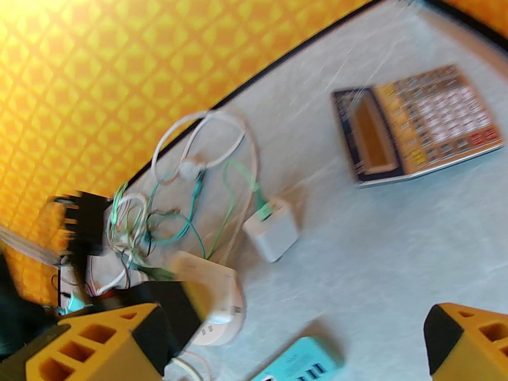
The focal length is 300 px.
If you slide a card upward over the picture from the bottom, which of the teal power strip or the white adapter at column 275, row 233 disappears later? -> The white adapter
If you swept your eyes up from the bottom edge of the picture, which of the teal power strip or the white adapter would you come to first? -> The teal power strip
